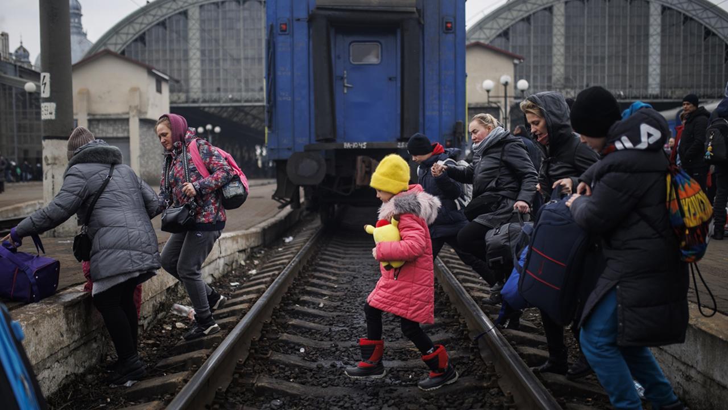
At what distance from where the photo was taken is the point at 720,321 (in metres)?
3.54

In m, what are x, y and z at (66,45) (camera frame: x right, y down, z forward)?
(-3.79, -2.03, 7.79)

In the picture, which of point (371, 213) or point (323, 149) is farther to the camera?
point (371, 213)

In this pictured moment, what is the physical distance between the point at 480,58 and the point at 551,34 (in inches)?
468

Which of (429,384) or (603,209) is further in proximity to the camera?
(429,384)

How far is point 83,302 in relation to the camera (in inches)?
164

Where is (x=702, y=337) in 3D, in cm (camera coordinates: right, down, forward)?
(189, 74, 341)

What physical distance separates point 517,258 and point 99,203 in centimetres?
264

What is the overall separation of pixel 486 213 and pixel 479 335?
44.9 inches

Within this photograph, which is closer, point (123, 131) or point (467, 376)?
point (467, 376)

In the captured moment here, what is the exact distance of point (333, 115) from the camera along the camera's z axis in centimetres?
919

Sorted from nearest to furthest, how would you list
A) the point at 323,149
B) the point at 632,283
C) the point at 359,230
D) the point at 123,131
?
the point at 632,283, the point at 323,149, the point at 359,230, the point at 123,131

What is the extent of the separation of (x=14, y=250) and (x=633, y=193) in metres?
3.57

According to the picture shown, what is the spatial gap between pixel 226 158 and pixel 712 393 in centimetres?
362

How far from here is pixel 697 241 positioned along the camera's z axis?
2398 millimetres

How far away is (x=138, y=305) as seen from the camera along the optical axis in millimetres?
4500

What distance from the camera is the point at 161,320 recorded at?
546 cm

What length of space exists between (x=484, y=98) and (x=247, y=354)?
31.9 m

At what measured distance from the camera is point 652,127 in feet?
8.16

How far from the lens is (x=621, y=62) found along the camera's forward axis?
1704 inches

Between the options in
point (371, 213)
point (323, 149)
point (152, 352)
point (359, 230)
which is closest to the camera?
point (152, 352)

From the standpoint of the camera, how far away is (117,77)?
33.8 metres

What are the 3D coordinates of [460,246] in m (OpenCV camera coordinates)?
(0.79, 0.34, 4.99)
